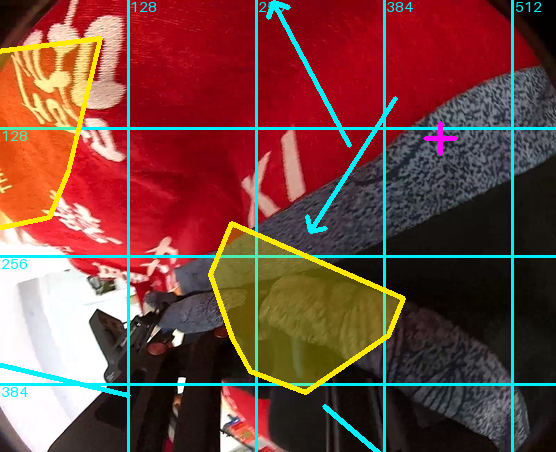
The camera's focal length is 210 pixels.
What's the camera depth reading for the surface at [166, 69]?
I'd estimate 3.5 inches.
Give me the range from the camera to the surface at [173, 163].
Roughly 7.5 inches.
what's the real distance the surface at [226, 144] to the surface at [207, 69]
I get 3.2 inches.
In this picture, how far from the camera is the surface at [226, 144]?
Estimated at 7.0 inches.
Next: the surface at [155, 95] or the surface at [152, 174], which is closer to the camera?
The surface at [155, 95], it seems.
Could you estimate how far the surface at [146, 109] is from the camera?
4.5 inches, roughly.
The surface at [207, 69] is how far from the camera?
Its depth is about 3.8 inches.
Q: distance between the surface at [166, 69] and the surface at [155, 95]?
Just about 0.9 inches.
